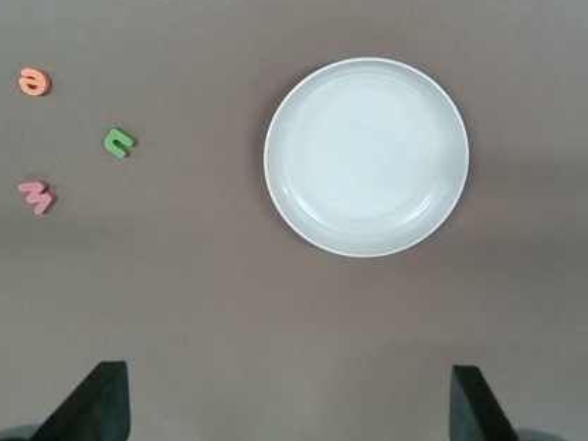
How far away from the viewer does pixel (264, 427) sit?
664 mm

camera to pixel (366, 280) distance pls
592 mm

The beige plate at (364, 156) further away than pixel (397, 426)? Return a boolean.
False

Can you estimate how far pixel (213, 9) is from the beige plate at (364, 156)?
202 mm

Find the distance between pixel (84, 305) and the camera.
620 mm

